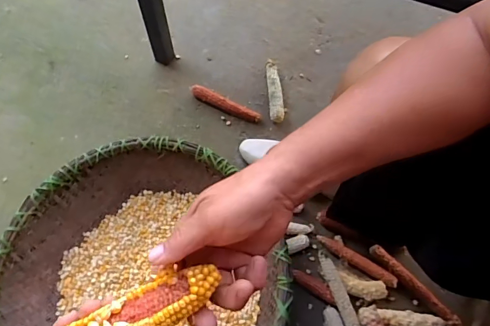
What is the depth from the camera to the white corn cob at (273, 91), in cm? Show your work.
Edge pixels: (271, 59), (277, 123)
Actual span across the view ≈ 15.7 cm
Span in the image = sqrt((277 - 271)^2 + (123 - 59)^2) = 64 px
Focal length ≈ 390 px
Distance = focal length * actual span / span in the image = 390 * 15.7 / 64 = 95.7 cm
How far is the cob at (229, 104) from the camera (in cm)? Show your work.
Edge pixels: (191, 88), (260, 121)
Actual span across the view ≈ 18.6 cm
Span in the image = sqrt((260 - 191)^2 + (121 - 88)^2) = 76 px
Distance = focal length * actual span / span in the image = 390 * 18.6 / 76 = 95.4 cm
